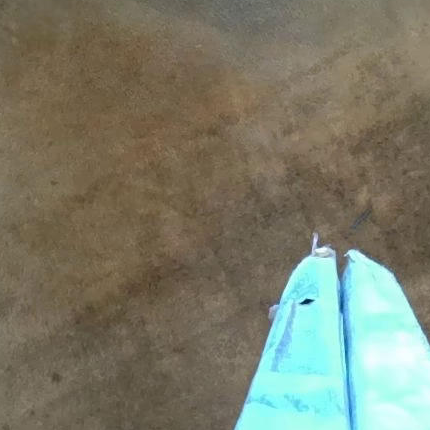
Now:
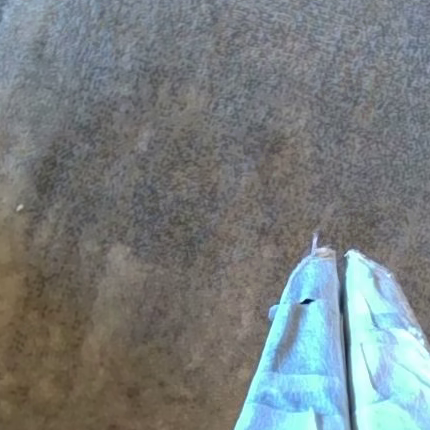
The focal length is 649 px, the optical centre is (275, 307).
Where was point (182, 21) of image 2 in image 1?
[289, 0]
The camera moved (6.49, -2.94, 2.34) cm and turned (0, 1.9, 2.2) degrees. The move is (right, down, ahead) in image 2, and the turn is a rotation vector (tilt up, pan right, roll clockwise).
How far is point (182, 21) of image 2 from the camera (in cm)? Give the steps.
Same point in image 1: (289, 0)
Lens distortion: small
With the camera's turn undone = (289, 0) rotated by (0, -1.9, -2.2) degrees = (256, 0)
Shift in x = 256 - 182 = 74 px
Pixels from centre = 256 - 275 = -19 px
Depth = (focal length * move right - pixels from centre * move ahead) / shift = (649 * 6.49 - (-19) * 2.34) / 74 = (4212.01 - (-44.46)) / 74 = 4256.47 / 74 = 57.5 cm
